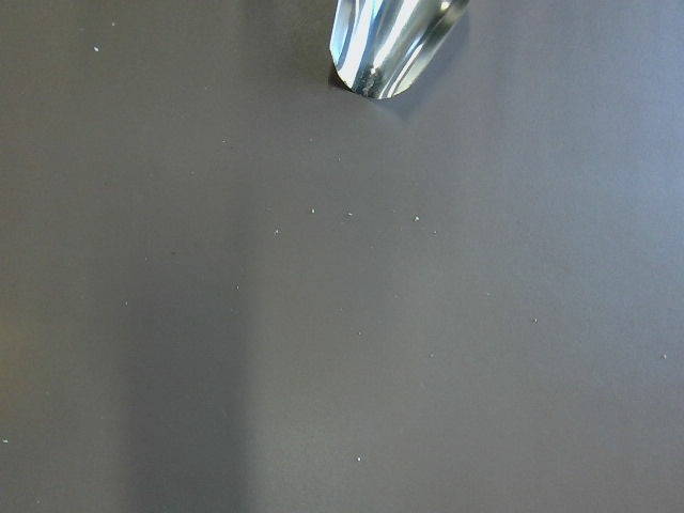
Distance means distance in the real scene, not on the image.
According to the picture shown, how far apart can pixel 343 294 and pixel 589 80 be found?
264 mm

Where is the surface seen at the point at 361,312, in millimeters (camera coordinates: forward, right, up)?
(382, 14, -45)

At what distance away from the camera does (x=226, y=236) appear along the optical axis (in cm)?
37.9

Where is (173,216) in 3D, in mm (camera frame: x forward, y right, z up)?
(377, -129, 29)

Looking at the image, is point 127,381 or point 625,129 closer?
point 127,381

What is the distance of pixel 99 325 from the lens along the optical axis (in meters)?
0.37

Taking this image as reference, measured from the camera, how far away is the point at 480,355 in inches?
15.21

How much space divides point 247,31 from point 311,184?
130mm

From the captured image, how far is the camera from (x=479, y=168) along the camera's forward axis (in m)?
0.39

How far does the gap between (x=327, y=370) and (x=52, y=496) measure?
0.22 m

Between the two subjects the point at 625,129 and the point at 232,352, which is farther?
the point at 625,129

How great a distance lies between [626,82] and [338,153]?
0.800 feet

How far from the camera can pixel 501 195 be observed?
39.3 cm

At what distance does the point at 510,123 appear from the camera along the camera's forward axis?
0.40 metres

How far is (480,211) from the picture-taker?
0.39 m

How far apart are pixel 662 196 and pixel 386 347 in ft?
0.84

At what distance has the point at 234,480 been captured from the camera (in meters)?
0.37

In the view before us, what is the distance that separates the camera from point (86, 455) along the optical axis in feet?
1.20

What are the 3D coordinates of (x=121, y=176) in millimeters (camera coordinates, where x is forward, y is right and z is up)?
(376, -169, 59)

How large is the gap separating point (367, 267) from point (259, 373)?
4.54 inches
